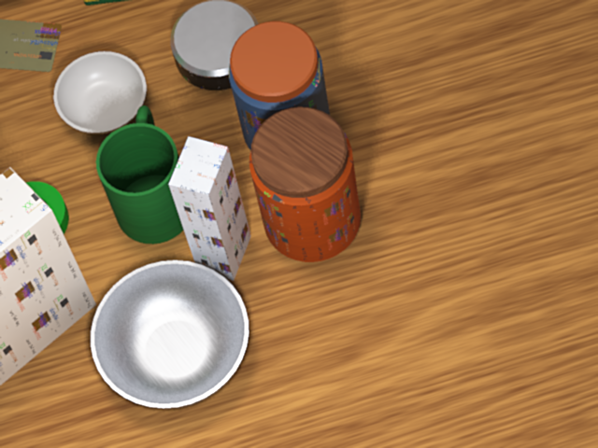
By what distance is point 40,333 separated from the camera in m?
1.613

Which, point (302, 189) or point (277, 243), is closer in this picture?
point (302, 189)

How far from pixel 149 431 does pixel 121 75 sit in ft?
1.165

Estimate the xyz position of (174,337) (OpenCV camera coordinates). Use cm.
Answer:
(-11.0, 10.0, 162.7)

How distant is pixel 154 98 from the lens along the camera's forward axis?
1.741 m

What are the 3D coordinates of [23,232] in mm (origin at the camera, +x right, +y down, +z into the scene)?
(-219, 7, 1474)

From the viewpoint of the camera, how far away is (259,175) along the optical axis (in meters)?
1.539

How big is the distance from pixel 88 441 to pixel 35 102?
1.141 feet

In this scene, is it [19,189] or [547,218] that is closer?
[19,189]

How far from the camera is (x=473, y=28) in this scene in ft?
5.720

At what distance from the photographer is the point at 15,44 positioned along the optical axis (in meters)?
1.780

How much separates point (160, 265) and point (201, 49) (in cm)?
22.5

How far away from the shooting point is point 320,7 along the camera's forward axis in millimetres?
1769

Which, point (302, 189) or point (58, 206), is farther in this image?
point (58, 206)

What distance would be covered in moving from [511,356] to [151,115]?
1.273ft

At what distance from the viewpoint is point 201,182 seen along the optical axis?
1502 millimetres

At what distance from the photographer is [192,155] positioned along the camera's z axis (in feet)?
4.967
